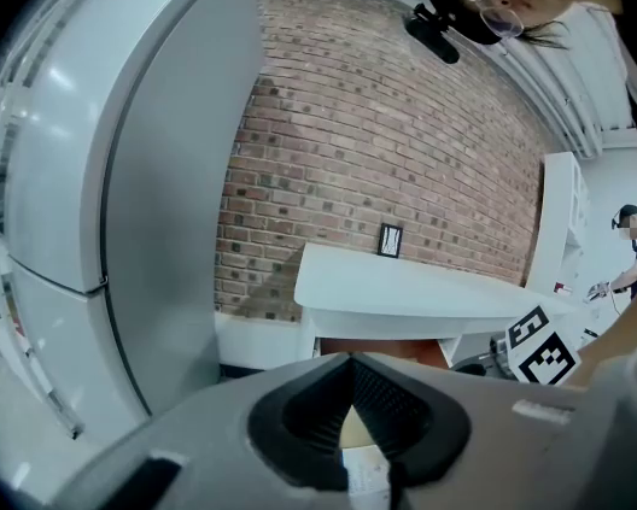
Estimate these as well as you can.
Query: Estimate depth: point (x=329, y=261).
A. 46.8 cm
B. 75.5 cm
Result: A.
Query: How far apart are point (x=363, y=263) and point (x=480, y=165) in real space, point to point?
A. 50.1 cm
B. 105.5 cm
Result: B.
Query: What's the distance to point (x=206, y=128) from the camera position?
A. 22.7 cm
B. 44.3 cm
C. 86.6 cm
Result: B.
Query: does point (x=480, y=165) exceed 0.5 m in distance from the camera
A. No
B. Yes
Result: B.
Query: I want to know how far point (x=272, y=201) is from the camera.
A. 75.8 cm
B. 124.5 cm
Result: A.
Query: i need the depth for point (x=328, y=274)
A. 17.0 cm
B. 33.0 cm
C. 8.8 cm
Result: B.
